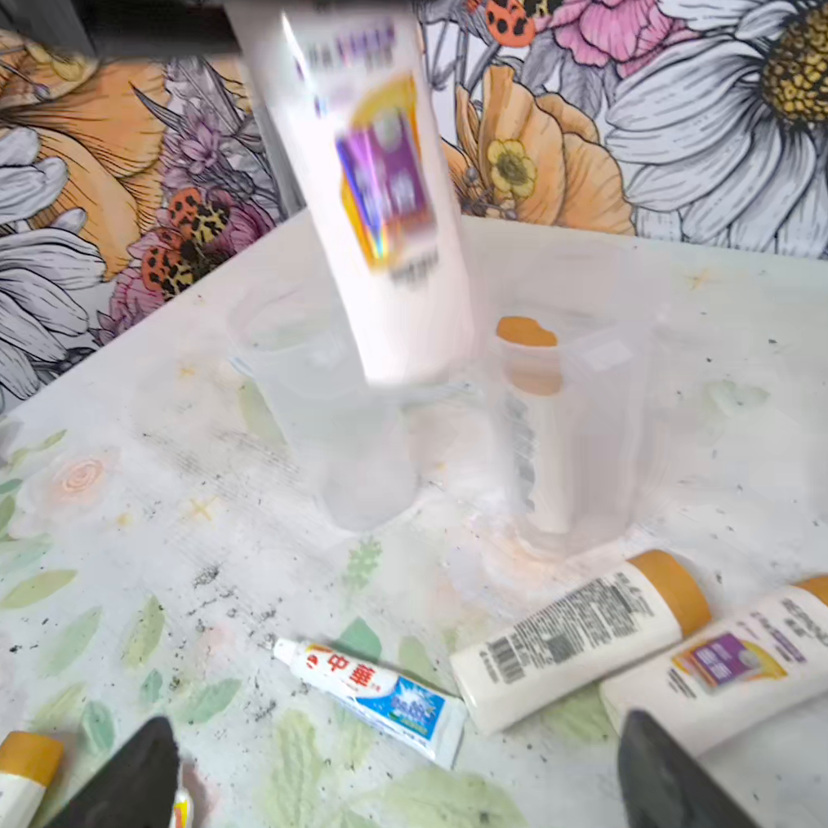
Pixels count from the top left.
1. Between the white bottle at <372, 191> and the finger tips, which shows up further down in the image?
the finger tips
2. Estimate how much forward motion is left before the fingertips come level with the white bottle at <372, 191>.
about 3.1 in
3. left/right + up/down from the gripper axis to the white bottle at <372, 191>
left: 0.3 in, up: 3.0 in
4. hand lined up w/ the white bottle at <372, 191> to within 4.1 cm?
no
